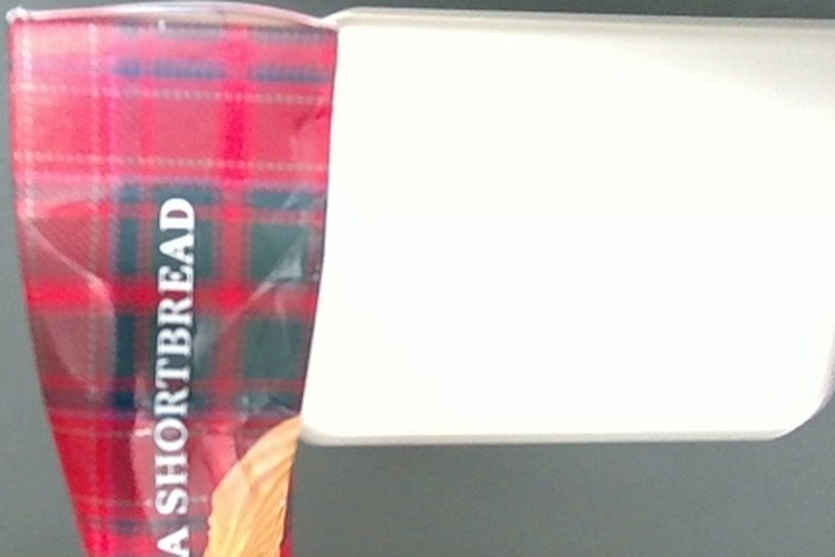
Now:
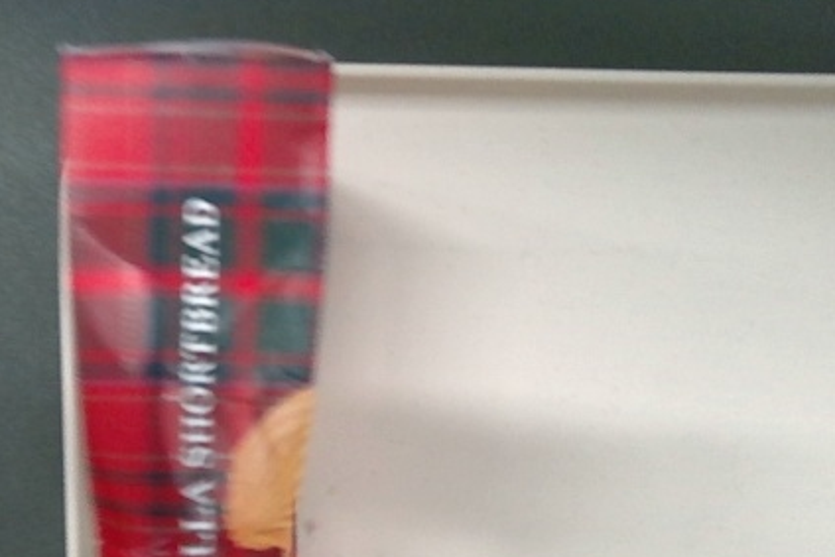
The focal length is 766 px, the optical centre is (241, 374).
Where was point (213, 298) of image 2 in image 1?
moved
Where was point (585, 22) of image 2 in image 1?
out of view
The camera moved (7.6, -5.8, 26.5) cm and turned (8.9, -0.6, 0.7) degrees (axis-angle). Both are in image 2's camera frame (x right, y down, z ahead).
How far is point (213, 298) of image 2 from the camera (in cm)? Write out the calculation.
In image 1: it moved, so can't triangulate
Depth ≈ 10.4 cm
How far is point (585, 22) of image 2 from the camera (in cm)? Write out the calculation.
In image 1: out of view, so can't triangulate
Depth ≈ 22.2 cm
